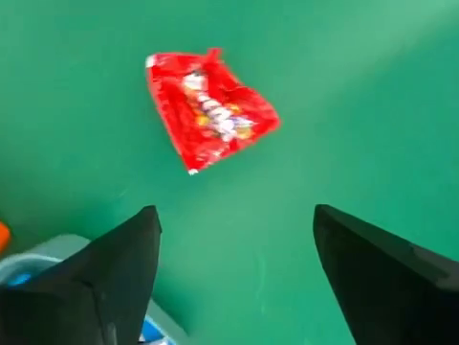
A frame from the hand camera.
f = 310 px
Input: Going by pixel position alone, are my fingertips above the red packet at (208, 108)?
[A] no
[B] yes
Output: [A] no
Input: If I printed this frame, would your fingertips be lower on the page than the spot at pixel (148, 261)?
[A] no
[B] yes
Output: [A] no
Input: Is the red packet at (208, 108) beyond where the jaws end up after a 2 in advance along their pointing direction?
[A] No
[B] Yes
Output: [B] Yes
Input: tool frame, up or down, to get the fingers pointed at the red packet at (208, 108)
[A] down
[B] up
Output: [B] up
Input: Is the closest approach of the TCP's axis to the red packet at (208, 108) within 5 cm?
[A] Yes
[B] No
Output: [A] Yes
